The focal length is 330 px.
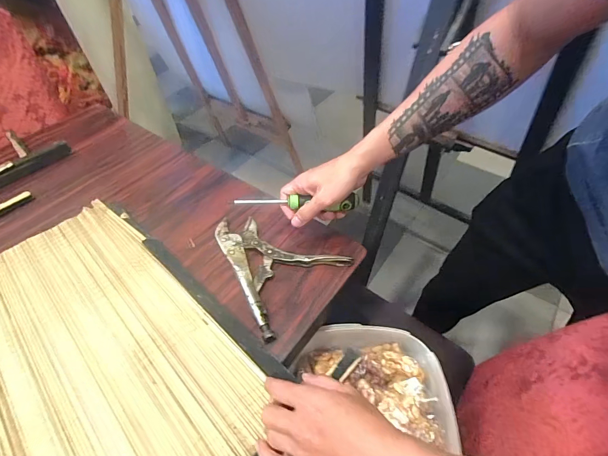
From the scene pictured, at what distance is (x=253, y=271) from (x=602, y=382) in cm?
40.8

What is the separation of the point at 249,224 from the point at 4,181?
1.656 ft

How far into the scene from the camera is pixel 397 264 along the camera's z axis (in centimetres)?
138.9

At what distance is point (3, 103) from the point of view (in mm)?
826

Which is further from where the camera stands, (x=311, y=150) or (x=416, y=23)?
(x=311, y=150)

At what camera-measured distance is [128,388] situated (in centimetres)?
38.8

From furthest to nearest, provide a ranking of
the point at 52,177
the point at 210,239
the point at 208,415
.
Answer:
the point at 52,177 → the point at 210,239 → the point at 208,415

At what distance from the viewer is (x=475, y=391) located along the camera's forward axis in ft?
1.839

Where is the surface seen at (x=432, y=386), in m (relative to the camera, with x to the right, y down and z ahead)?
(0.180, 0.221, 0.457)

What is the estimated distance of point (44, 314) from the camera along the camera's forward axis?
0.455 metres

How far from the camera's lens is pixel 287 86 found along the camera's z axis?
1129 mm

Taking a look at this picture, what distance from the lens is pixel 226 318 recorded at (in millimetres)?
415

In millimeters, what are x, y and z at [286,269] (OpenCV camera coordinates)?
(-26, 63, 489)

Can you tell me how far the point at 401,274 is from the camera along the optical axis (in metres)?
1.366

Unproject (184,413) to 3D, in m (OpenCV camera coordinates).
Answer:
(-0.135, 0.209, 0.369)

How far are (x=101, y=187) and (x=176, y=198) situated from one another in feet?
0.528

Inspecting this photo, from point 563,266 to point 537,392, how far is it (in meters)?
0.178

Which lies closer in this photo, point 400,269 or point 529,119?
point 529,119

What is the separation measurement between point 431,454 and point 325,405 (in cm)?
8.6

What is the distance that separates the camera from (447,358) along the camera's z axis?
0.643 metres

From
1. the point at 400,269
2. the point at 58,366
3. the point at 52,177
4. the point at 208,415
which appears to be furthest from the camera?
the point at 400,269

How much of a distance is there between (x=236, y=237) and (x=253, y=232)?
27 millimetres

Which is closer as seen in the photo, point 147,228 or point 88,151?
point 147,228
